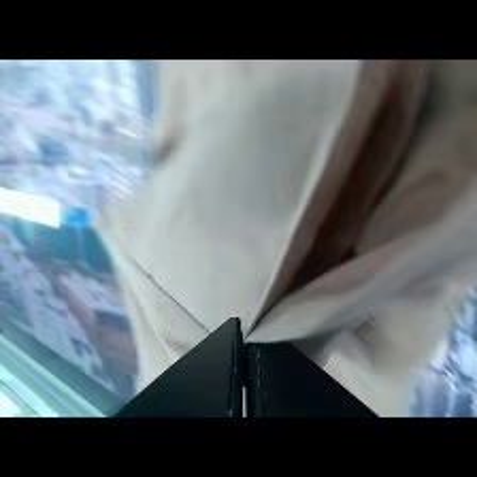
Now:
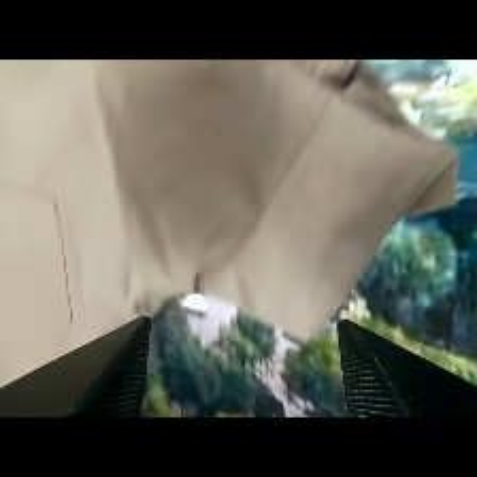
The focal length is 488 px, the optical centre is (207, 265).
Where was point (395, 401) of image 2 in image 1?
on the gripper
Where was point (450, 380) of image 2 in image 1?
on the gripper
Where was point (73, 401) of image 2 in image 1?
on the gripper
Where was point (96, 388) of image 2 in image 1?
on the gripper
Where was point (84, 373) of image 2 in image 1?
on the gripper
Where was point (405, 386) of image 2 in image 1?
on the gripper
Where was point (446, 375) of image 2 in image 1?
on the gripper
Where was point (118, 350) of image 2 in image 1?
on the gripper
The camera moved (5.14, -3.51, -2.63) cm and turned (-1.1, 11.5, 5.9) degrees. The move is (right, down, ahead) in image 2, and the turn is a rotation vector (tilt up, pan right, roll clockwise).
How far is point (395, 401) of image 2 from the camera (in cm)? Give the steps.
Match in image 1: it moves with the camera, so can't triangulate
Estimated depth ~ 13.4 cm
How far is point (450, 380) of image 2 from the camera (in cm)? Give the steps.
Match in image 1: it moves with the camera, so can't triangulate
Estimated depth ~ 12.2 cm
